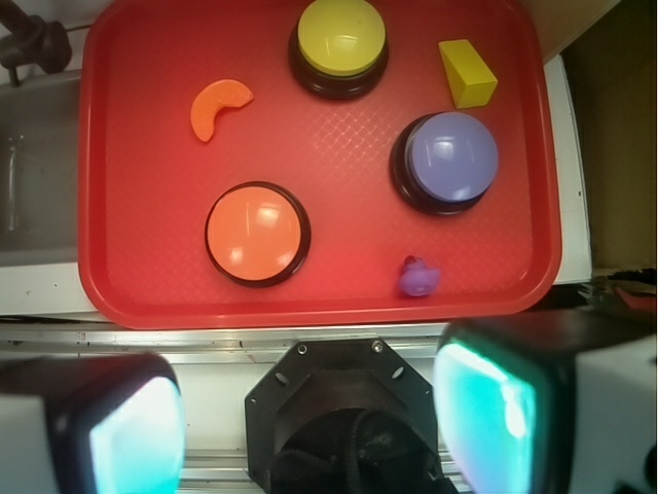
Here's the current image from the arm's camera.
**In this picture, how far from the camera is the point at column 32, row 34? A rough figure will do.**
236 mm

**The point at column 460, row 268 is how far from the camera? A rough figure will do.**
288 mm

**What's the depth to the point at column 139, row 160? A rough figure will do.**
284 mm

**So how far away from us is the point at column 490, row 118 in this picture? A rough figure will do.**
296 mm

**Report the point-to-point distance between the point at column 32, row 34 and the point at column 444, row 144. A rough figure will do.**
336 mm

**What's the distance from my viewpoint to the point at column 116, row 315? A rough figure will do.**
265 mm

